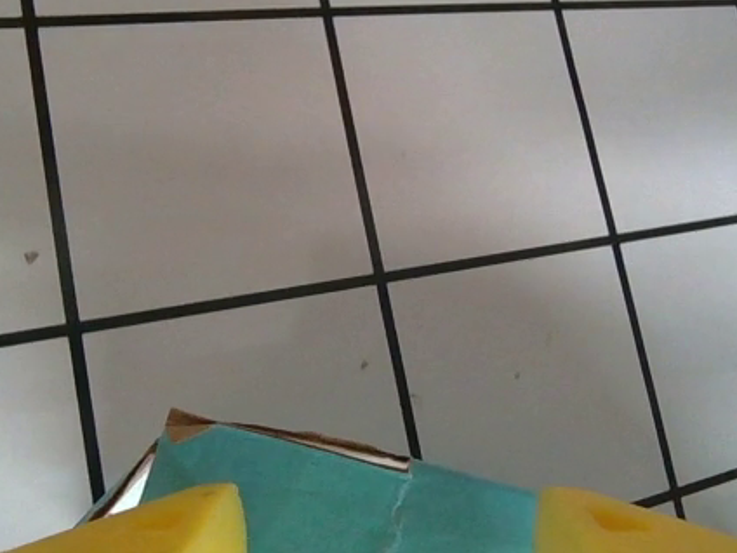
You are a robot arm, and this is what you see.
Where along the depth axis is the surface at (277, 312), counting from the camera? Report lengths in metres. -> 0.228 metres.
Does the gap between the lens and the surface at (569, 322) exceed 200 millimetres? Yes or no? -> Yes.
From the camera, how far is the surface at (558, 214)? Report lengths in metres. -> 0.266 metres.
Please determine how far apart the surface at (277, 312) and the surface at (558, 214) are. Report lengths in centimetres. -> 11.6 centimetres.
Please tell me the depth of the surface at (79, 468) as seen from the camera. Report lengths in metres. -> 0.203 metres.
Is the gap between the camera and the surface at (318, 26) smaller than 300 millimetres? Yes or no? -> Yes.
